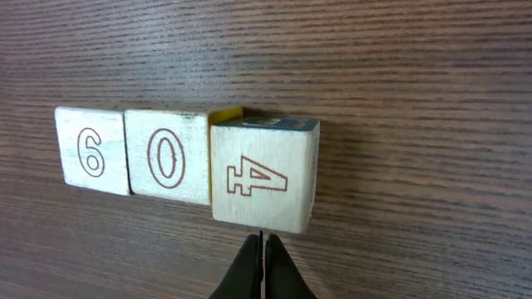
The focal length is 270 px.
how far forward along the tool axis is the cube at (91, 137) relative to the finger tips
1.3 centimeters from the fingertips.

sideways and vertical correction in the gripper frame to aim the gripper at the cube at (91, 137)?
The gripper should go 5.9 centimeters to the left and 3.6 centimeters up.

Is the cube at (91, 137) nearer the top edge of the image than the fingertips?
Yes.

